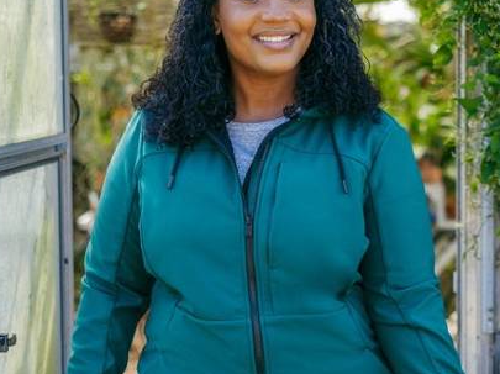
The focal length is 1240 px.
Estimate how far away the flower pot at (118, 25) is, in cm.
620.3
